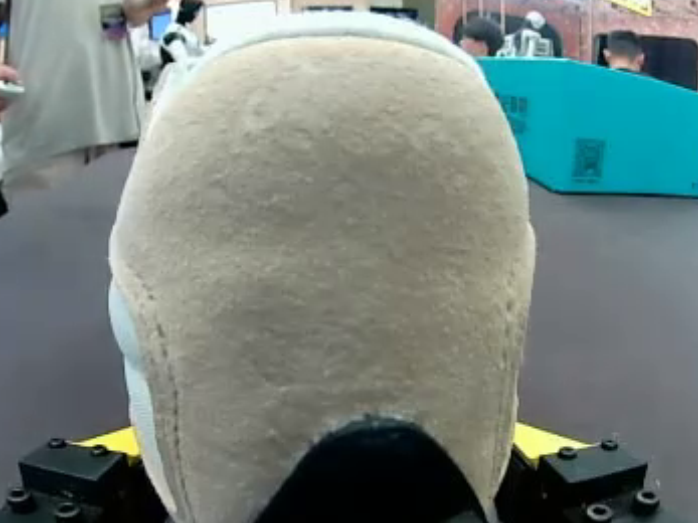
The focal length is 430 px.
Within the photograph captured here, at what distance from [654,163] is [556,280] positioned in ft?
1.02

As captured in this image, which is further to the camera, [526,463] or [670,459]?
[670,459]

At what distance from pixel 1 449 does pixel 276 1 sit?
7454mm

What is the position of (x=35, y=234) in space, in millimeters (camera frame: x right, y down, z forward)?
(-305, -28, 330)

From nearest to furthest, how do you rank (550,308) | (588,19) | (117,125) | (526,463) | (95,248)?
(526,463) → (550,308) → (95,248) → (117,125) → (588,19)

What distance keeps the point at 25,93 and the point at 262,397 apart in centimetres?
97.5

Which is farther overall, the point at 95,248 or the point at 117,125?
the point at 117,125

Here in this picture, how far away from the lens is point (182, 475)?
6.0cm

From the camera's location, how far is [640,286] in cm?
22.7

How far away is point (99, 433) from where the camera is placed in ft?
0.43

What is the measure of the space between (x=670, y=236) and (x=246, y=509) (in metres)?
0.40

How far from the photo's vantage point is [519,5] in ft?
17.61

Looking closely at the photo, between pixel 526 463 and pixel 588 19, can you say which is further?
pixel 588 19

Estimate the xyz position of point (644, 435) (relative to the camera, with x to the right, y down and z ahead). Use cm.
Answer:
(11.5, 6.6, 12.4)

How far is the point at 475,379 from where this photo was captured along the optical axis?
6.4 centimetres

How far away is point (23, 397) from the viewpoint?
0.464ft

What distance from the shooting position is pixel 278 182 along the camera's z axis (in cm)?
5.8

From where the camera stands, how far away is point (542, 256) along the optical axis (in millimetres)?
269

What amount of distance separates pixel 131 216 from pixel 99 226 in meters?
0.34

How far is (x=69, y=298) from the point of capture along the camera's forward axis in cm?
22.2

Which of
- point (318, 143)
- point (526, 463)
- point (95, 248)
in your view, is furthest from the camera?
point (95, 248)

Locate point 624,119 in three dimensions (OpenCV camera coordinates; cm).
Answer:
(30.0, -15.5, 37.1)

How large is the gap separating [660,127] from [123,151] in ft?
2.79
